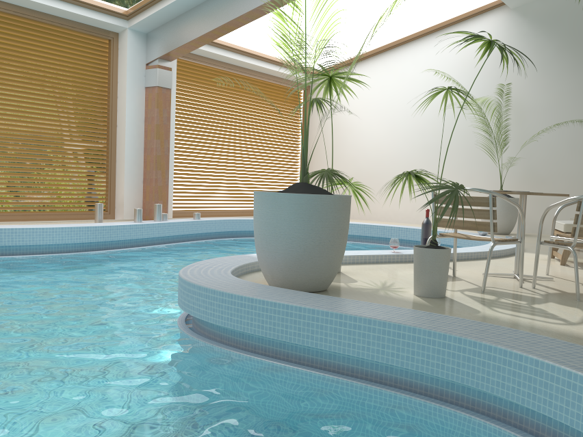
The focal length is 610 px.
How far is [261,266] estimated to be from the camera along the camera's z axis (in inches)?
158

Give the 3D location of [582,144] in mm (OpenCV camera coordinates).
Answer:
(5116, -1297, 10656)

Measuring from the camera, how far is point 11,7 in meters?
8.42

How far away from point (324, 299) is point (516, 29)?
977cm

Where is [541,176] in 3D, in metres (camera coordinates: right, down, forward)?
(4.57, -0.77, 11.07)

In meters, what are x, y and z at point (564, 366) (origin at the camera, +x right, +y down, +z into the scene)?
(1.00, 0.54, 2.20)

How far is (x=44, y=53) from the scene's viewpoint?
9.13m

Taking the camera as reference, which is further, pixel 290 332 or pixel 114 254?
pixel 114 254

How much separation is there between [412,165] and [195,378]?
33.8 feet

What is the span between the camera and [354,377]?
3.05 meters

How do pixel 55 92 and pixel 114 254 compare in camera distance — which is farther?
pixel 55 92

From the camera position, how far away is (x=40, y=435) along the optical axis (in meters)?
2.21

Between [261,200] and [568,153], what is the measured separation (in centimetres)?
864

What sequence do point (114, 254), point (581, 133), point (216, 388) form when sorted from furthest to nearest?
point (581, 133) → point (114, 254) → point (216, 388)

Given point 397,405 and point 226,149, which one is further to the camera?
point 226,149

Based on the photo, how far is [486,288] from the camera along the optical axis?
4.46 metres

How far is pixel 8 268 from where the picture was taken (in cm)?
608

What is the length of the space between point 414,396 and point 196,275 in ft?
5.69

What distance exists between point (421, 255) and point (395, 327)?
1.22m

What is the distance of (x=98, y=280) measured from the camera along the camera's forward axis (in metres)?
5.63

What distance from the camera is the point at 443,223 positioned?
4644 mm

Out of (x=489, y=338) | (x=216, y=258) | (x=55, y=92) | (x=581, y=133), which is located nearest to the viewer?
(x=489, y=338)

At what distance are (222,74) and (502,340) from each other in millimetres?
10437
